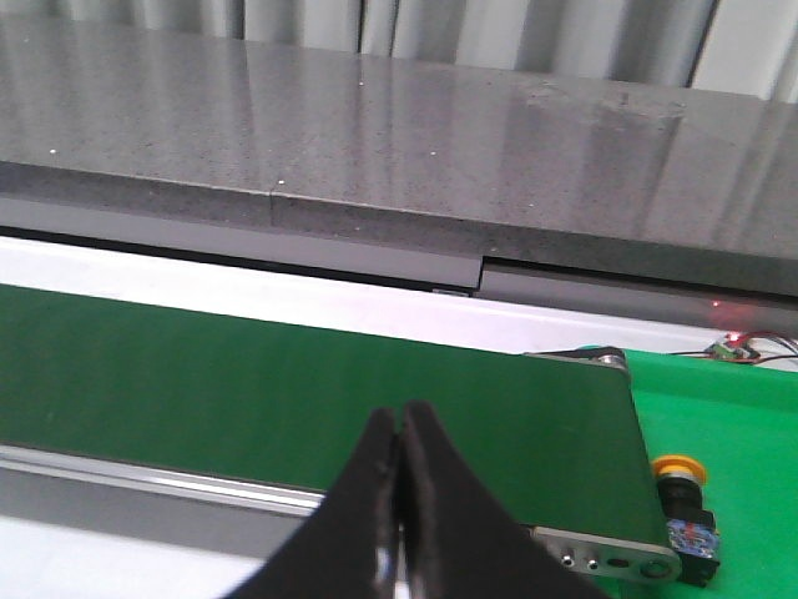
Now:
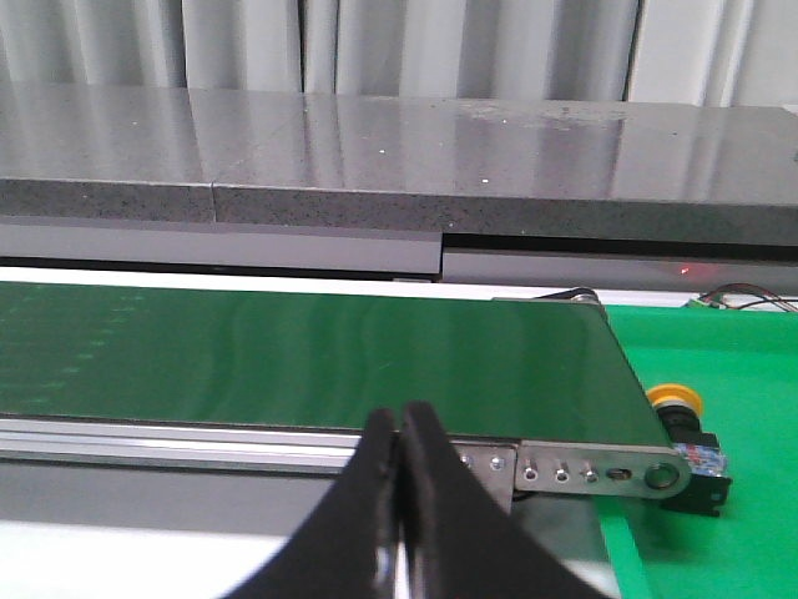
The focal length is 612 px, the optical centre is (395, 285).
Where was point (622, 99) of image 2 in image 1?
[688, 81]
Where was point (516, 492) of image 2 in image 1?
hidden
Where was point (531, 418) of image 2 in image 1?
[545, 501]
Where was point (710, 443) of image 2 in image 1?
[707, 522]
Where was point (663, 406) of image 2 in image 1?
[667, 477]
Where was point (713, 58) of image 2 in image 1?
[787, 52]
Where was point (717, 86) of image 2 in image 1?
[787, 82]
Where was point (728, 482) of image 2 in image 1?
[717, 564]
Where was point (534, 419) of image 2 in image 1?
[547, 503]
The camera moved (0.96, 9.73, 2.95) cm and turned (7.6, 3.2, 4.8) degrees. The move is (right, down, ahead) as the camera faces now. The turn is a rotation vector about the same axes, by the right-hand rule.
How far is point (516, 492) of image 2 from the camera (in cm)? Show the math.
Match in image 1: hidden, so can't triangulate
Depth by eye ≈ 31.2 cm
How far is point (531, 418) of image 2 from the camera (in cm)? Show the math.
Match in image 1: (545, 501)
Lens distortion: small
Corrected for the turn = (545, 501) rotated by (-7.6, -3.2, -4.8) degrees = (538, 581)
Shift in y = 581 − 418 = 163 px
Pixels from centre = 581 − 285 = 296 px
Depth = (focal length × move down − pixels from centre × move ahead) ÷ shift = (612 × 9.73 − 296 × 2.95) ÷ 163 = (5954.76 − 873.2) ÷ 163 = 5081.56 ÷ 163 = 31.2 cm
